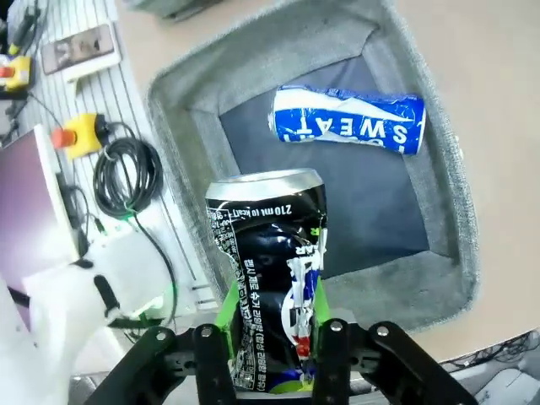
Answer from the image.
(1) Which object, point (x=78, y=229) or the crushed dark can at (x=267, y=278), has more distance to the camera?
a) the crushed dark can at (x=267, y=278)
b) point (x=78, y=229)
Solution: b
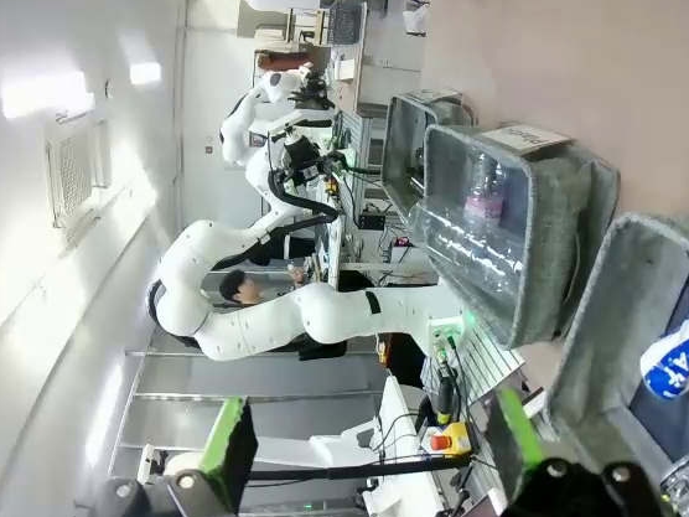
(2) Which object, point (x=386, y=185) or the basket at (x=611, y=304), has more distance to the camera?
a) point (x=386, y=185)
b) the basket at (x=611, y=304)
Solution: a
